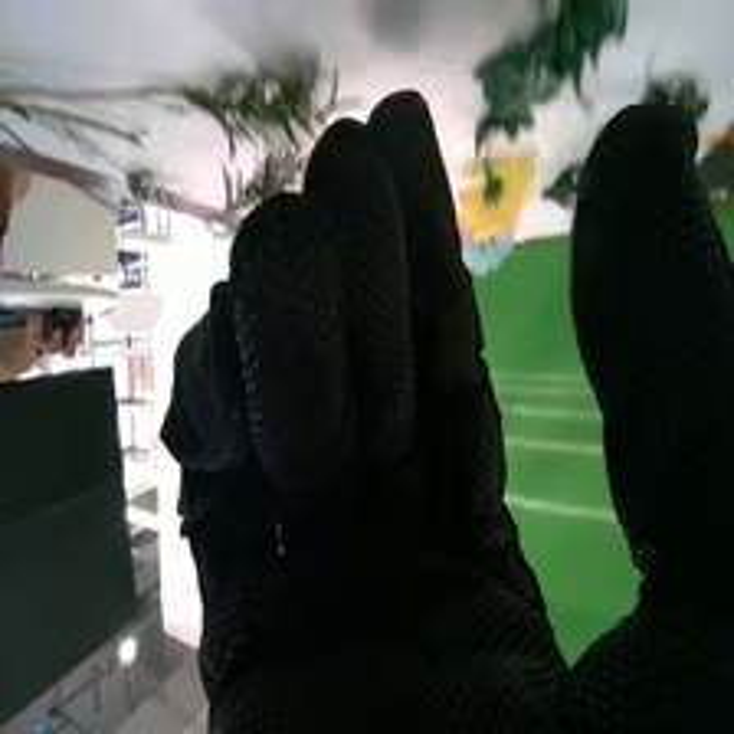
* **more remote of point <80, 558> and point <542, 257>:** Point <542, 257>.
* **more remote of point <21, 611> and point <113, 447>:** Point <113, 447>.
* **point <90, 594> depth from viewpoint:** 802 mm.
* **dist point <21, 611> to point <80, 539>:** 118 mm.
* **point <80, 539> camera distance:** 792 mm.
